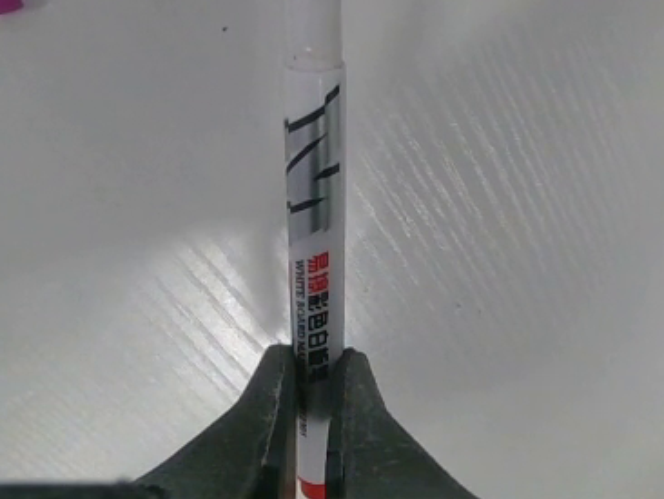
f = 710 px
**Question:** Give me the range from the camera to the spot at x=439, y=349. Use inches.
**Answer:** Approx. 8.1 in.

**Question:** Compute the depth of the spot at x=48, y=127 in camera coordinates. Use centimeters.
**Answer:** Approx. 16.0 cm.

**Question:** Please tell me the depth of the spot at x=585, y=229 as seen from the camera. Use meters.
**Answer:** Approx. 0.202 m.

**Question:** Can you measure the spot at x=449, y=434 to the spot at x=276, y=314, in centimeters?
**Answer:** Approx. 7.0 cm.

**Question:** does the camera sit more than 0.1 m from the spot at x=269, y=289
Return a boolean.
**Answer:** True

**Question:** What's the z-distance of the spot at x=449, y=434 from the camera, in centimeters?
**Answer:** Approx. 21.6 cm.

